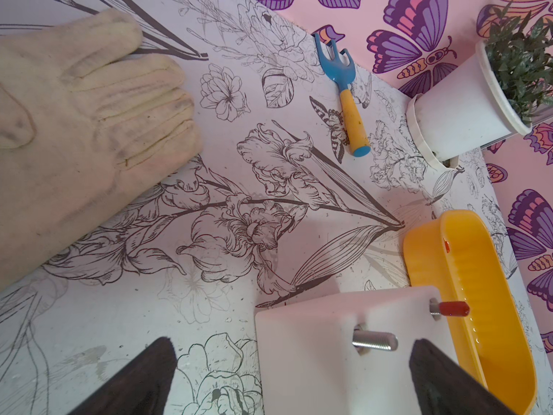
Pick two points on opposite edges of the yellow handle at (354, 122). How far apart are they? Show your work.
Physical size ≈ 10.6 cm
Edges: (348, 89), (361, 156)
Size in pixels = √((361 − 348)² + (156 − 89)²) = 68 px
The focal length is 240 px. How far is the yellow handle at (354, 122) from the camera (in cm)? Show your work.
Depth = focal length × physical size / size in pixels = 240 × 10.6 / 68 = 37.4 cm
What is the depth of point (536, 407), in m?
0.460
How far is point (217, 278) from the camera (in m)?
0.208
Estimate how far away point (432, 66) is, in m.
0.505
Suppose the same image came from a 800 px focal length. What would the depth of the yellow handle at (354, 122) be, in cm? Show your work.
Depth = focal length × physical size / size in pixels = 800 × 10.6 / 68 = 124.7 cm
